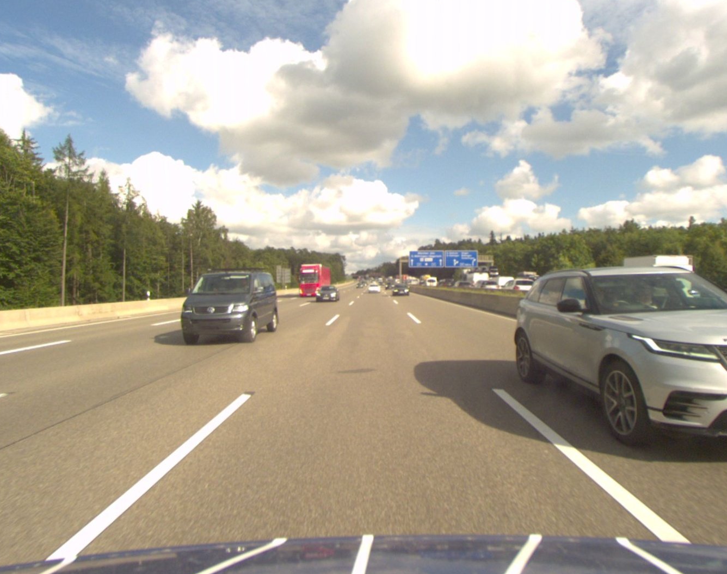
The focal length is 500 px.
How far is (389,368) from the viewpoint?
31.5 ft

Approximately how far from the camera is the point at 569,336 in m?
6.42

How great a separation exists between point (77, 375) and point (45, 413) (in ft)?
10.3

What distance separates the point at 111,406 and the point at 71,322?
745 inches

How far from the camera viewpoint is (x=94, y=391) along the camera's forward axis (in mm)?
8270

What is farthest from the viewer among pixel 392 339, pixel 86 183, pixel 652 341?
pixel 86 183

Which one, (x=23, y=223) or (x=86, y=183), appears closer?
(x=23, y=223)

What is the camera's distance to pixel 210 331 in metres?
12.9

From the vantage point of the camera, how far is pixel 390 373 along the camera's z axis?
9.00m

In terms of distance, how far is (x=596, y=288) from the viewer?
808 centimetres

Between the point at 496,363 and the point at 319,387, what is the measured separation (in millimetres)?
3692

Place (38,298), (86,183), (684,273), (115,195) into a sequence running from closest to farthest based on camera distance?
(684,273), (38,298), (86,183), (115,195)

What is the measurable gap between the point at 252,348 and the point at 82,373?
420 centimetres

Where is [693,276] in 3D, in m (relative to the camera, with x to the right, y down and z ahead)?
(19.37, -0.61, 28.80)

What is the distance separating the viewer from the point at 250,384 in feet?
28.0

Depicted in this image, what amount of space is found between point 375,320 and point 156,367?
11699 mm

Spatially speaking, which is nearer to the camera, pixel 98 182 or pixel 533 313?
pixel 533 313

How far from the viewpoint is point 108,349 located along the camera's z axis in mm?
13899

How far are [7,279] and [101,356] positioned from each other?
61.1 m

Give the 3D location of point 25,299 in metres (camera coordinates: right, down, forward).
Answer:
(-35.83, 1.32, 53.08)

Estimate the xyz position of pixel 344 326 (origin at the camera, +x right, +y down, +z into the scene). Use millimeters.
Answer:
(-701, 1532, 18929)

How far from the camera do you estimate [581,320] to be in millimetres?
6579
